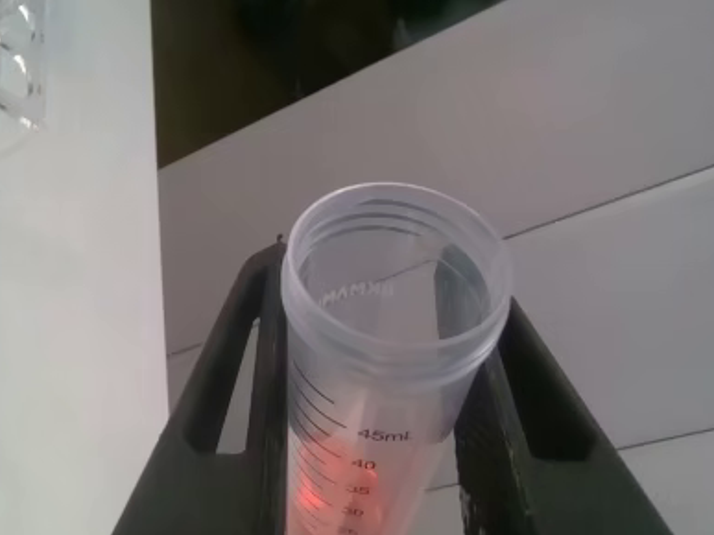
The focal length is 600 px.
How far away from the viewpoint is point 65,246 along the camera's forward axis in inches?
14.19

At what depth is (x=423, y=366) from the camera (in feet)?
0.29

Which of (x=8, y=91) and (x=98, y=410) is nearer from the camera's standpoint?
(x=8, y=91)

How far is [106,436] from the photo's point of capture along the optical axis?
332 millimetres

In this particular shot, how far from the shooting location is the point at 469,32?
44.63 inches

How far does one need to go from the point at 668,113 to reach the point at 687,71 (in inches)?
2.89

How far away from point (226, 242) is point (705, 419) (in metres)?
0.93

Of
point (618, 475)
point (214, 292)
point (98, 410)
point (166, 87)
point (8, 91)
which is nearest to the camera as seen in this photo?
point (618, 475)

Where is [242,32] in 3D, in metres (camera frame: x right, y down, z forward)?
(-0.602, -1.228, 3.146)

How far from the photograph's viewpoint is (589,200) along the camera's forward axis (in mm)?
1064

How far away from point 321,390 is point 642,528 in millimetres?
49

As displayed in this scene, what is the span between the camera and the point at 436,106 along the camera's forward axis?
1.15 metres

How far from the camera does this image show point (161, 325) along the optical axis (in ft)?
1.38

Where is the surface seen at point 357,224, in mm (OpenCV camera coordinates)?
(0, -8, 113)

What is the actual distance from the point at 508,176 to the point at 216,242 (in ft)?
2.02

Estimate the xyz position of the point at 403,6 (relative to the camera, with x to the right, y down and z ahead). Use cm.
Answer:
(23.8, -138.2, 325.5)

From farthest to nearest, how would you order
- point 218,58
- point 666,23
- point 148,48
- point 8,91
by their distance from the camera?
1. point 218,58
2. point 666,23
3. point 148,48
4. point 8,91

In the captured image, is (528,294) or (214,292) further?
(214,292)

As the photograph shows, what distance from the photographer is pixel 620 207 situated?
41.02 inches

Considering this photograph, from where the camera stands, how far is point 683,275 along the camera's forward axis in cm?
99.3

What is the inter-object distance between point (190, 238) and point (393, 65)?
561 millimetres

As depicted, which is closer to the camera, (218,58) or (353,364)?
(353,364)

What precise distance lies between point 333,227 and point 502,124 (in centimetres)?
106.6
